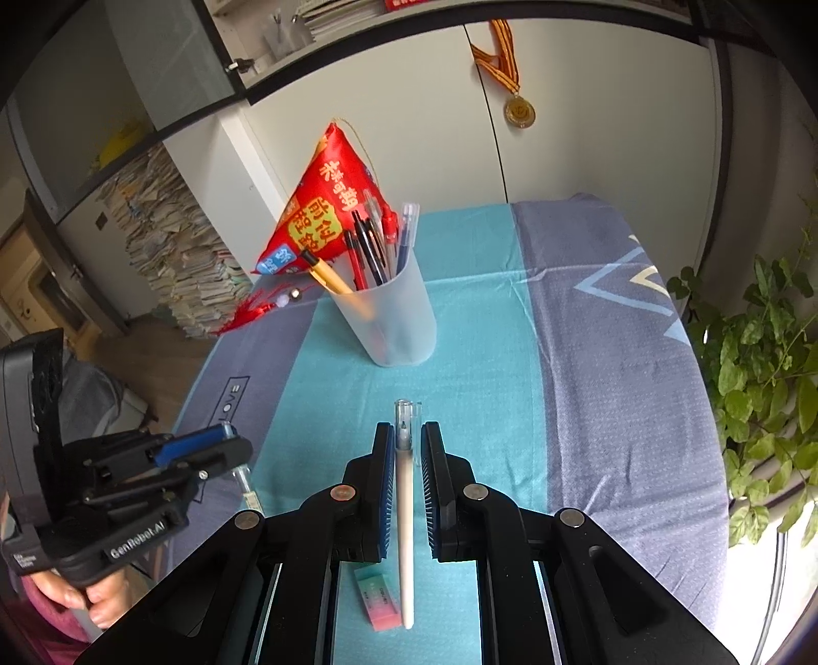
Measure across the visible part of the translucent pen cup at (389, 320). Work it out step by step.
True size ≈ 6.8 cm
Endpoints: (357, 337), (429, 300)
Size in the image = √((429 - 357)² + (337 - 300)²) = 81 px
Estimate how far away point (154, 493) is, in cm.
10.1
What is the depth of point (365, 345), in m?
0.278
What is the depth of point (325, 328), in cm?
35.8
